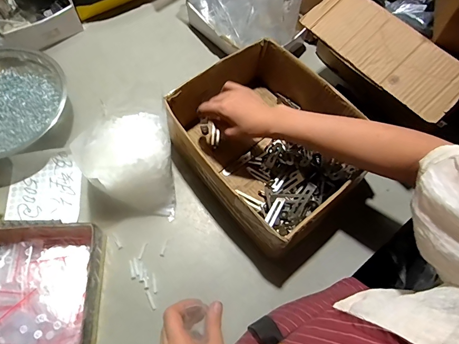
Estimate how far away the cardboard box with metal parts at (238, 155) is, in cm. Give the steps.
Endpoints: (207, 68), (330, 214)
True size: about 34.7 cm
Size in pixels = sqrt((330 - 207)^2 + (214 - 68)^2) = 191 px
Focal length: about 340 px
Distance from the camera = focal length * true size / size in pixels = 340 * 34.7 / 191 = 61.8 cm
